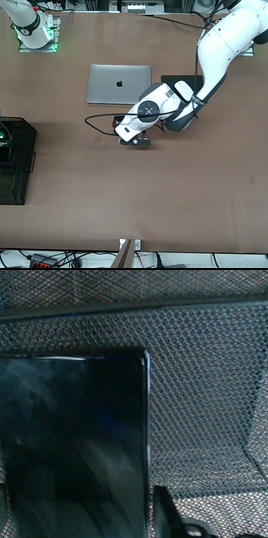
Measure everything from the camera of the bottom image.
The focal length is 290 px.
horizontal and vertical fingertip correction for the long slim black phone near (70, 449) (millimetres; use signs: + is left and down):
+4, -35
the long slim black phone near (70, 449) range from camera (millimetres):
137
